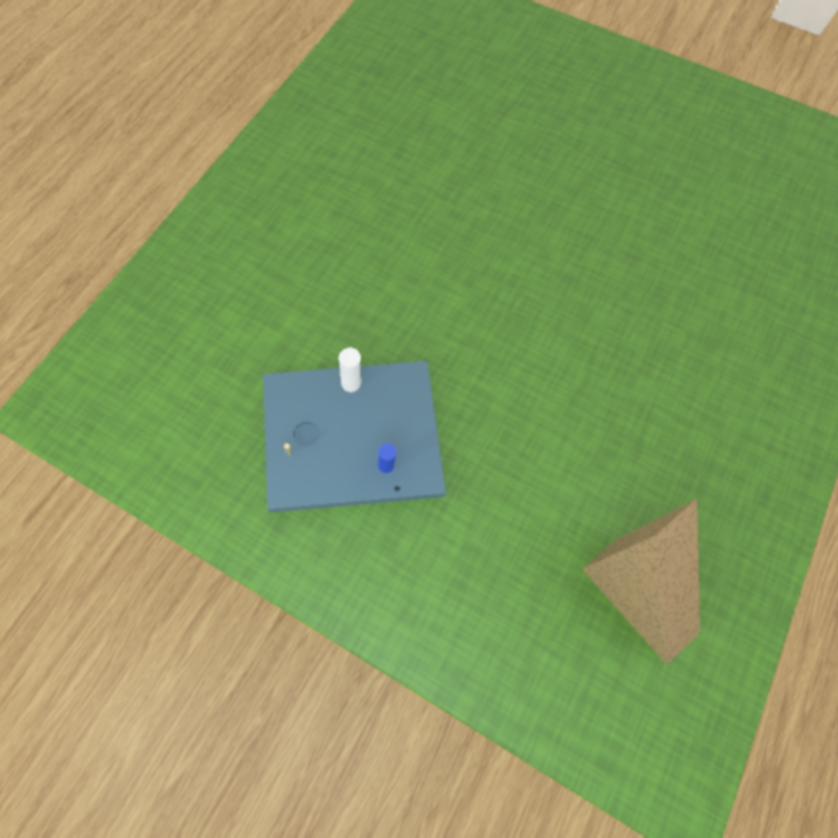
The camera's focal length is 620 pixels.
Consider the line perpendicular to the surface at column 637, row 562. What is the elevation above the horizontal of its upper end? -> 0 deg
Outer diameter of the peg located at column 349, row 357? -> 21 mm
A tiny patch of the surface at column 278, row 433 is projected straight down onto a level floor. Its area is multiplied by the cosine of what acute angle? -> 0 deg
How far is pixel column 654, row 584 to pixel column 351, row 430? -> 329 mm
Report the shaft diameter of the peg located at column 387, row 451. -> 17 mm
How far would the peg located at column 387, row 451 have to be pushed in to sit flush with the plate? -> 46 mm
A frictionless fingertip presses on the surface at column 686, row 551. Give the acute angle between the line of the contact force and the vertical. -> 56 deg
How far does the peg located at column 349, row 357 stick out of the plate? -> 62 mm
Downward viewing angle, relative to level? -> 68 deg
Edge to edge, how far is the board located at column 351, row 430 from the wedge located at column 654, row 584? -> 159 mm
